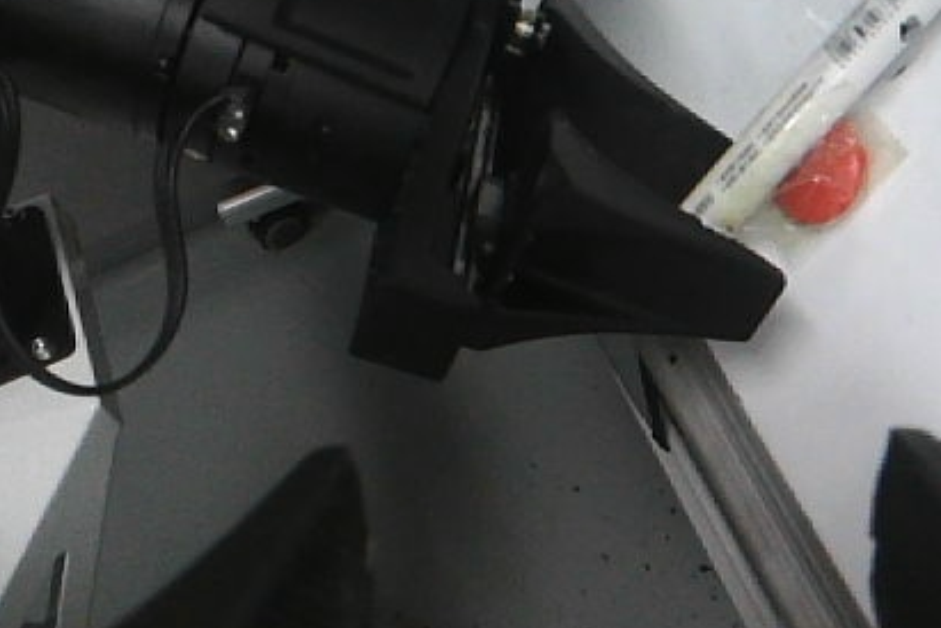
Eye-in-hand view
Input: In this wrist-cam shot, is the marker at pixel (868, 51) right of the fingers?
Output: Yes
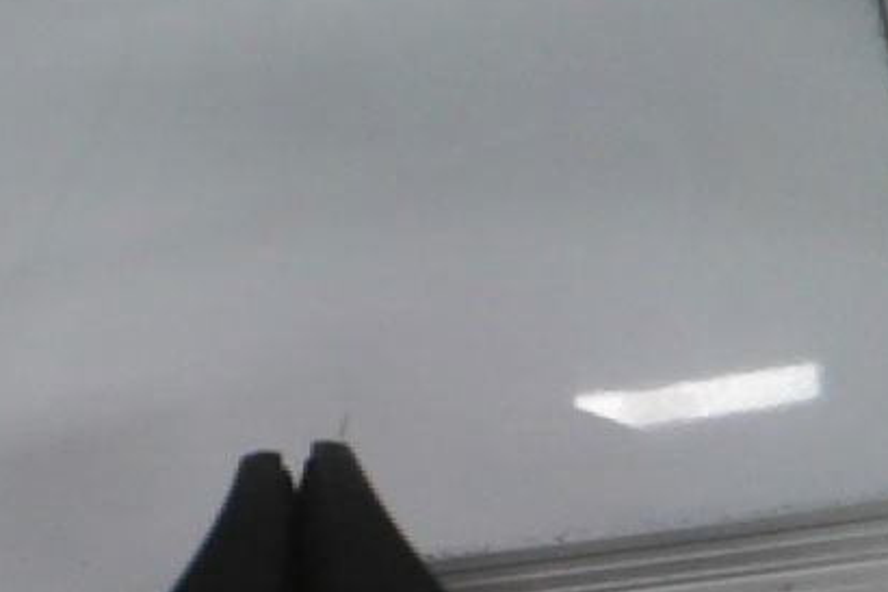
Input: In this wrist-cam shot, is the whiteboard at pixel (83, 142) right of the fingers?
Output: No
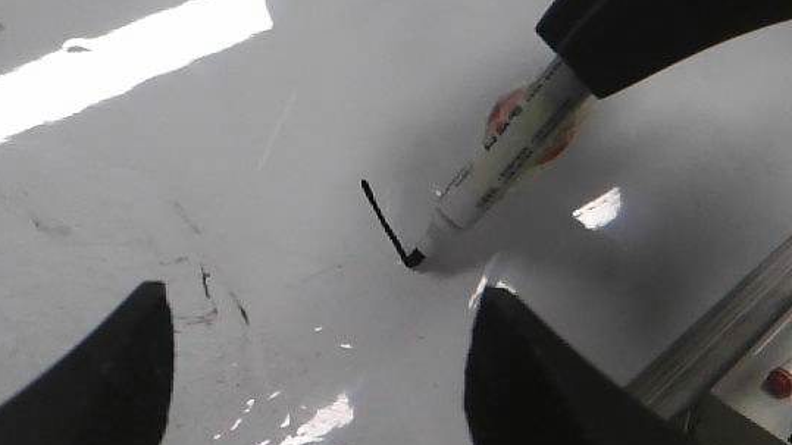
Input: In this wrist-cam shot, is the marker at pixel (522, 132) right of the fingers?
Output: Yes
